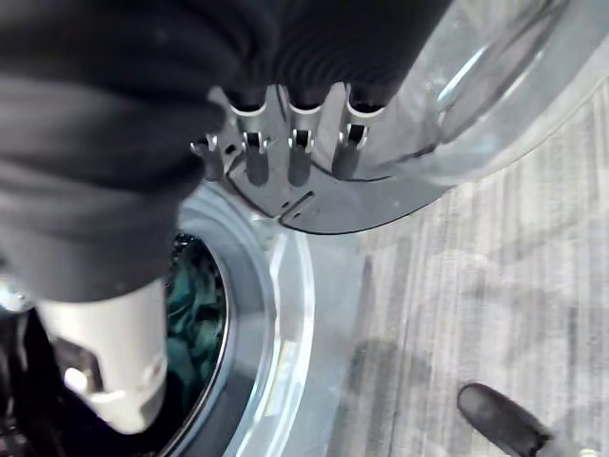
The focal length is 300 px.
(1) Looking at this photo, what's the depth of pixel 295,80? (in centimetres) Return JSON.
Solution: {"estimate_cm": 8.3}
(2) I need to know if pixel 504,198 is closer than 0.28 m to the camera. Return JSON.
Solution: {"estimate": false}
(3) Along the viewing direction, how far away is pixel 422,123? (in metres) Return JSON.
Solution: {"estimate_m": 0.257}
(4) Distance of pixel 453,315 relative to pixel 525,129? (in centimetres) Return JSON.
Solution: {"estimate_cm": 37.9}
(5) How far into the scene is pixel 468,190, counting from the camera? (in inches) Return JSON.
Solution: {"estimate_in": 24.3}
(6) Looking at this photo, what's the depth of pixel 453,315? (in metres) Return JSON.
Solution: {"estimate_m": 0.537}
